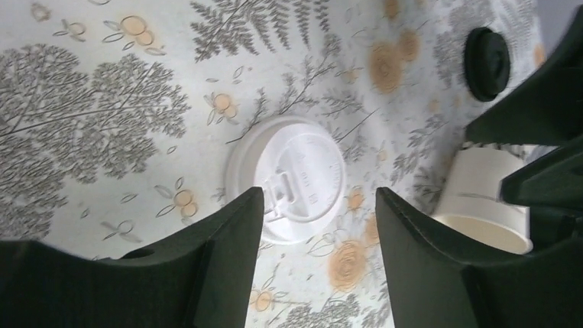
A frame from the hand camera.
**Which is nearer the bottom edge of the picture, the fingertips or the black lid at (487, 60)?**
the fingertips

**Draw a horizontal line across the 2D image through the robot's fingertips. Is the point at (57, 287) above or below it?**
below

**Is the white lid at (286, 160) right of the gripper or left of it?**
left

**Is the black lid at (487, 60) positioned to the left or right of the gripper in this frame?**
right

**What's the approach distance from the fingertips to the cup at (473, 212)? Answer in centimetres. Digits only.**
6.0

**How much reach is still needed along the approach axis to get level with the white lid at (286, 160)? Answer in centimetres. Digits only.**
5.0

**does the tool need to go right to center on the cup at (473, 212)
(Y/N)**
Y

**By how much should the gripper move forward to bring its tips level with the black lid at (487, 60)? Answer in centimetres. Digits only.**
23.3

